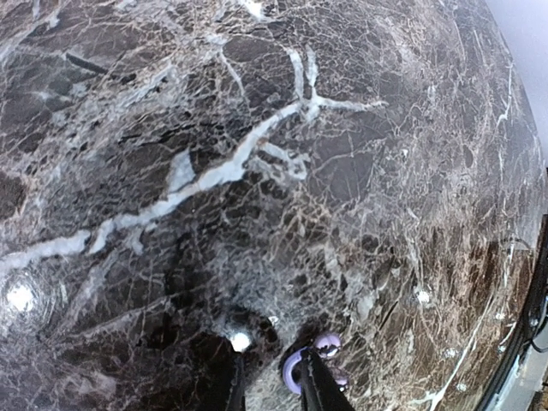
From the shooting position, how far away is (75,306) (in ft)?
0.24

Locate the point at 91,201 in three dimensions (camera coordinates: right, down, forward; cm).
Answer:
(-5.2, -0.1, 7.7)

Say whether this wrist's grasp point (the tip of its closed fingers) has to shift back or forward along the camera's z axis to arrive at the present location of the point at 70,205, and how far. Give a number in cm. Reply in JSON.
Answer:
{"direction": "back", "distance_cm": 1.9}

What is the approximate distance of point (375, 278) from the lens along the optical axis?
12.5 cm

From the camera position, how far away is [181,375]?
0.09 meters

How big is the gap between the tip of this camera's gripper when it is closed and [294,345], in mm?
16

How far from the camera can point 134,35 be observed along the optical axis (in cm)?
8.1

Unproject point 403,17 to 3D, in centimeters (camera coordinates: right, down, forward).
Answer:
(8.8, -12.1, 14.7)

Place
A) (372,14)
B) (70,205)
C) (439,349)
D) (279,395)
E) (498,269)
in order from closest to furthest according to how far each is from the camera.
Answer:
1. (70,205)
2. (279,395)
3. (372,14)
4. (439,349)
5. (498,269)

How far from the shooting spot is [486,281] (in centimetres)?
18.6

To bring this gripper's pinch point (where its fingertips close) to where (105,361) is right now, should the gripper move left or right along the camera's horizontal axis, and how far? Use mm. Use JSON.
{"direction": "left", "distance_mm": 54}

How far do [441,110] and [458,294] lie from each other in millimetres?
121

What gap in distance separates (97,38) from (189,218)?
0.07m

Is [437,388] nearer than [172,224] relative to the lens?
No

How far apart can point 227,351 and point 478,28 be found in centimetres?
35.7

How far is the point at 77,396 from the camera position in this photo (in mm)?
70

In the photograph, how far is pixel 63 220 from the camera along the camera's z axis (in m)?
0.07

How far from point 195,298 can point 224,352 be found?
23 millimetres

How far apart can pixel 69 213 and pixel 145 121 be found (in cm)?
3.7

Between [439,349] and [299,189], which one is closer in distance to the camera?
[299,189]

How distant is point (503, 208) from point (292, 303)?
0.23 m

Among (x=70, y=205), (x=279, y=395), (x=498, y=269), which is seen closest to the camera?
(x=70, y=205)

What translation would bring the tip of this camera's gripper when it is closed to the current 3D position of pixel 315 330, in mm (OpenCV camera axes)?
(17, -4, 18)

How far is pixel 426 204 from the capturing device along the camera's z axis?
0.14 meters

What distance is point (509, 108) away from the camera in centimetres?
23.1

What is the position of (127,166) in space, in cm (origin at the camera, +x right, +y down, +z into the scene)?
(-4.2, -1.2, 8.2)
